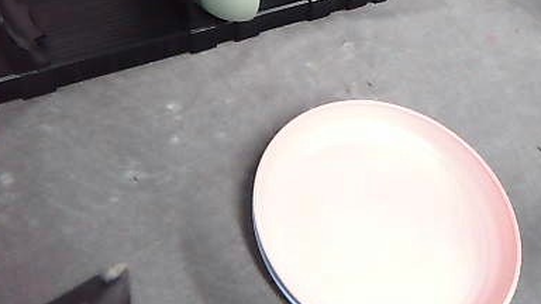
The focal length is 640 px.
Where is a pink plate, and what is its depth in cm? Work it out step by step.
Location: (386, 224)
Opposite edges: (252, 228), (519, 228)
Size in the image = 519 - 252 = 267 px
Real size ≈ 20.5 cm
Depth = focal length * real size / size in the image = 640 * 20.5 / 267 = 49.1 cm
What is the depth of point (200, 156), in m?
0.48
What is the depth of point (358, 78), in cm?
56.9
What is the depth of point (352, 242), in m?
0.47
